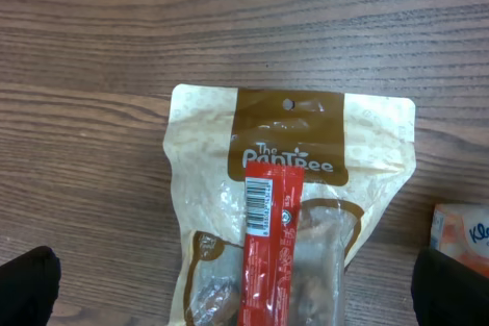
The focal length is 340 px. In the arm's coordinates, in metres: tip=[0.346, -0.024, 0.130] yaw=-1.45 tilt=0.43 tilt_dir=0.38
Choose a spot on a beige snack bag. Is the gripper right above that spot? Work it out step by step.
Beige snack bag: at (340, 134)
Going straight down, the gripper lands at: (250, 199)
Offset right in the image ≈ 0.054 m
Offset up in the image ≈ 0.037 m
Image right, in the arm's axes = (cos(yaw), sin(yaw)) = (cos(-1.45), sin(-1.45)) = (0.121, -0.993)
Image up, in the arm's axes = (-sin(yaw), cos(yaw)) = (0.993, 0.121)
Move = offset right × image right + offset up × image up = 0.054 × (0.121, -0.993) + 0.037 × (0.993, 0.121) = (0.043, -0.049) m
New position = tip + move = (0.346, -0.024) + (0.043, -0.049) = (0.389, -0.073) m
Distance to move = √(0.043² + (-0.049)²) = 0.065 m
Lined up (within 0.02 m)? 0.065 ≥ 0.02, so no
